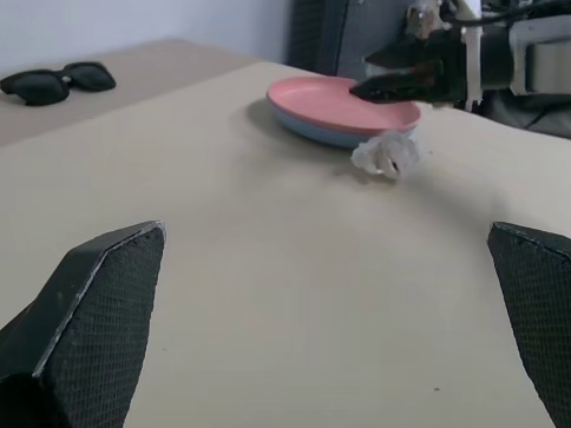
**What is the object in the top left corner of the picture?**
It is a pair of dark sunglasses.

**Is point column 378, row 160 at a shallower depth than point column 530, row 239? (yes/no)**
no

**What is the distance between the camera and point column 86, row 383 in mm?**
~66 millimeters

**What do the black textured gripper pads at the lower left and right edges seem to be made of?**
They seem to be made of rubber or a similar flexible material.

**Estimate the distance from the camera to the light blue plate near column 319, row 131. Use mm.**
~500 millimeters

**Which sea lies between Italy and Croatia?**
The Adriatic Sea

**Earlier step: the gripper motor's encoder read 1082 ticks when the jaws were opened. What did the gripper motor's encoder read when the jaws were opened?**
The encoder read 1082 ticks.

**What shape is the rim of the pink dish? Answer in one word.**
Round

